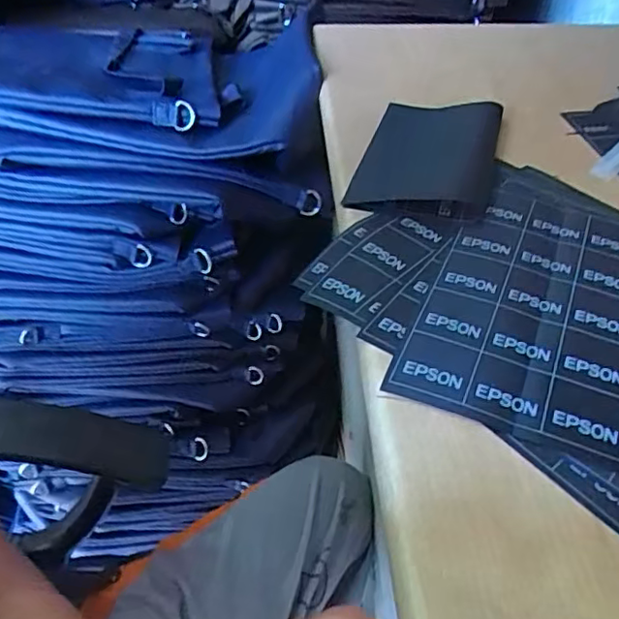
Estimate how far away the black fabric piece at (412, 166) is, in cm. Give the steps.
Edge pixels: (352, 175), (497, 175)
True span ~ 11.4 cm
Apparent span = 497 - 352 = 145 px
Focal length ~ 600 px
Depth = focal length * true span / apparent span = 600 * 11.4 / 145 = 47.2 cm
